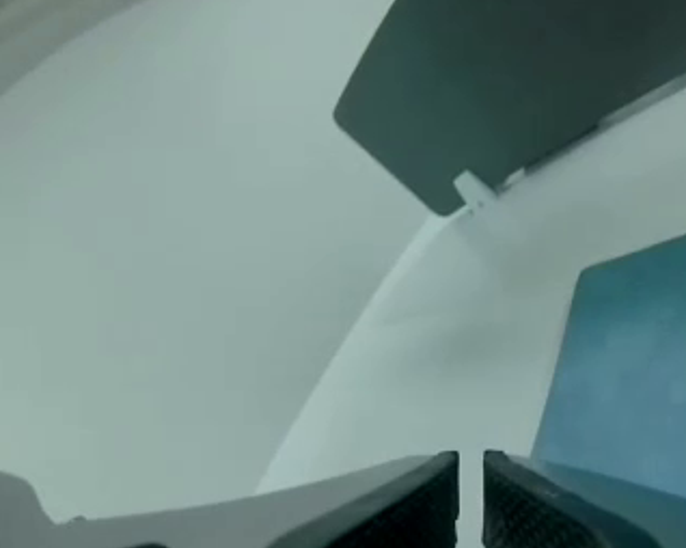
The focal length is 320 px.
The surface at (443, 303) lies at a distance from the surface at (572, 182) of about 18.5 centimeters.
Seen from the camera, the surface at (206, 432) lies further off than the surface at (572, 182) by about 33.3 centimeters.
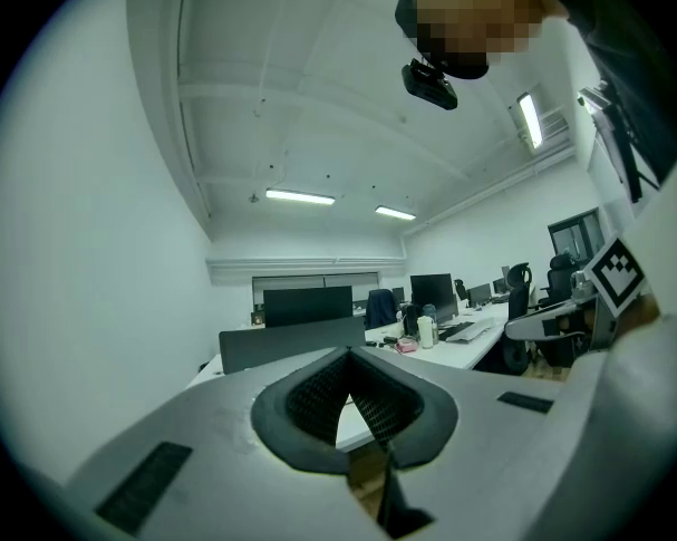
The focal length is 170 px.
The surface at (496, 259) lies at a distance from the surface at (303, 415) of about 424.5 centimeters.
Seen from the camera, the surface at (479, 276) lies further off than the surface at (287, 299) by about 204.3 centimeters.
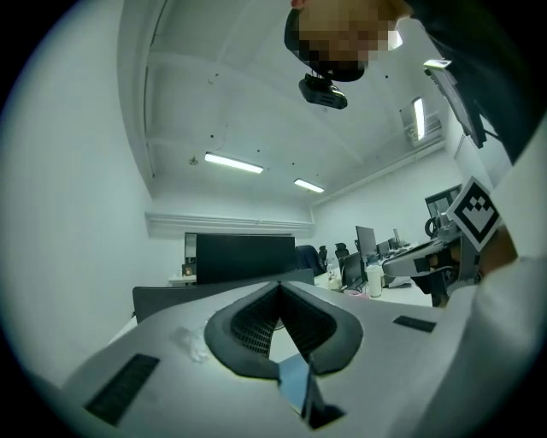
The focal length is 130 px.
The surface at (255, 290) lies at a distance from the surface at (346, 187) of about 443.3 centimeters.
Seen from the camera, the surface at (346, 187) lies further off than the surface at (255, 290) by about 367.3 centimeters.
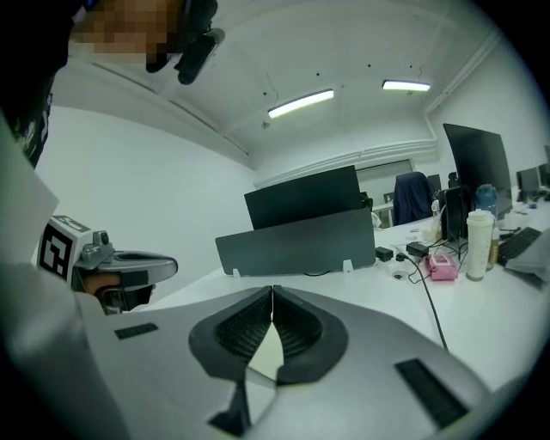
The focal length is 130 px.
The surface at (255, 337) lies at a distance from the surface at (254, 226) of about 69.2 centimeters.
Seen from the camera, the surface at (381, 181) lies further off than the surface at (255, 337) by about 266.6 centimeters.
